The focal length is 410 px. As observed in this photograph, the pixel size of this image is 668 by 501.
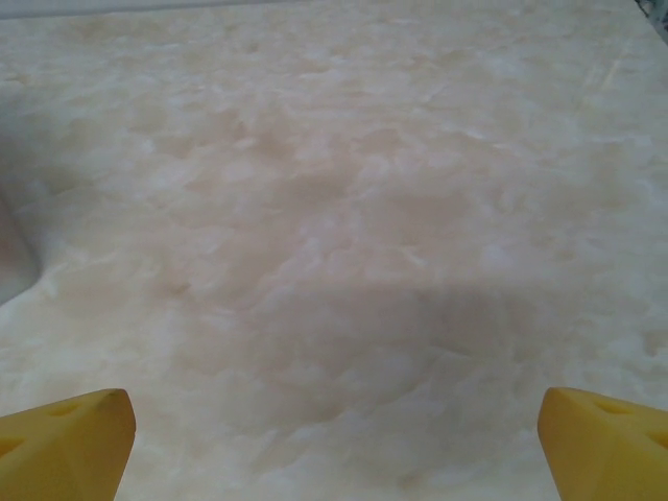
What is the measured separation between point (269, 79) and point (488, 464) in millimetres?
333

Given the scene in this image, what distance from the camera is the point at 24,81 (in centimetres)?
38.6

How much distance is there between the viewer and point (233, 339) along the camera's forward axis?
23.4 cm

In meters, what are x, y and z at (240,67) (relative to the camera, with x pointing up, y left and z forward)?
(0.173, 0.086, 0.376)

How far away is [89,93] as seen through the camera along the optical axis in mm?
370

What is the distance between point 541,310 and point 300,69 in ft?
0.928

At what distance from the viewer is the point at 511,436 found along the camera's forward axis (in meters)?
0.198

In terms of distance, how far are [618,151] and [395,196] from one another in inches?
6.55

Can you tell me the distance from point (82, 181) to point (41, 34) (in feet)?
0.802

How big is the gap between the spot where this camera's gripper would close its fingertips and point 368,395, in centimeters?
12.7

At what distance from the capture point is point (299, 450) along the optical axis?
7.91 inches

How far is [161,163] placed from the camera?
315 mm

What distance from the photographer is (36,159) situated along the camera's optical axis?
1.073ft

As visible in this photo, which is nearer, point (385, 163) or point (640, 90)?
point (385, 163)

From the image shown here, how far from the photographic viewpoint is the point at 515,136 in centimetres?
30.7

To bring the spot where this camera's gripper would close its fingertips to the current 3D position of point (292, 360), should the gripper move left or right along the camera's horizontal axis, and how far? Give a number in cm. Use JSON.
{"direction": "left", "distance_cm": 2.3}

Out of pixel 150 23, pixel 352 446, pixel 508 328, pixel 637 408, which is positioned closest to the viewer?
pixel 637 408

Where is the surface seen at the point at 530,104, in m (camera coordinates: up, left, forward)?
(0.120, -0.157, 0.324)

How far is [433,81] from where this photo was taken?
347 mm

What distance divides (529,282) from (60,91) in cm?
42.6

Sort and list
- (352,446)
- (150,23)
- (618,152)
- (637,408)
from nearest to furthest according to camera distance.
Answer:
(637,408), (352,446), (618,152), (150,23)

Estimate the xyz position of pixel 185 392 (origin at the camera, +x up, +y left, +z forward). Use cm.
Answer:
(-7.4, 8.0, 21.9)

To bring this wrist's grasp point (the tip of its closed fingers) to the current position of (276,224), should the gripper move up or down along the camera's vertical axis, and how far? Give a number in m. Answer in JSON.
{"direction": "up", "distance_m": 0.055}

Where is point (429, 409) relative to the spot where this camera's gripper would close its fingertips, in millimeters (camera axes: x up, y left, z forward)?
(-43, -48, 114)

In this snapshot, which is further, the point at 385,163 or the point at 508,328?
the point at 385,163

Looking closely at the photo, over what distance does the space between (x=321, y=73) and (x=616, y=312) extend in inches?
11.44

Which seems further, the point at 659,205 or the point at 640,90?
the point at 640,90
